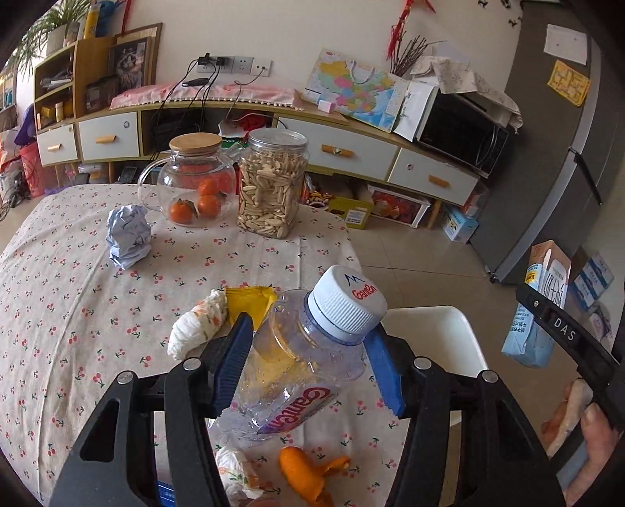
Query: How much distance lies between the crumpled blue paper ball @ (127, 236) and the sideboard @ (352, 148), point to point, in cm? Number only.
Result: 81.6
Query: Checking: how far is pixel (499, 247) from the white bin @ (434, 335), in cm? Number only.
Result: 88.6
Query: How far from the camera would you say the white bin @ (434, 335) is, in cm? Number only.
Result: 46.1
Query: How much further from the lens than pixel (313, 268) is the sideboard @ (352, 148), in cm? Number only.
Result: 49.6
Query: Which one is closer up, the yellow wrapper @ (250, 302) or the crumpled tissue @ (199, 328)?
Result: crumpled tissue
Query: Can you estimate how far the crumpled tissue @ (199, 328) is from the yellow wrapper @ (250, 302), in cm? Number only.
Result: 7.0
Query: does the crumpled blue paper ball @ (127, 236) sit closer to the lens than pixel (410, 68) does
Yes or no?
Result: Yes.
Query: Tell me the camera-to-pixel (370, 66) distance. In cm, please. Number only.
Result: 78.1
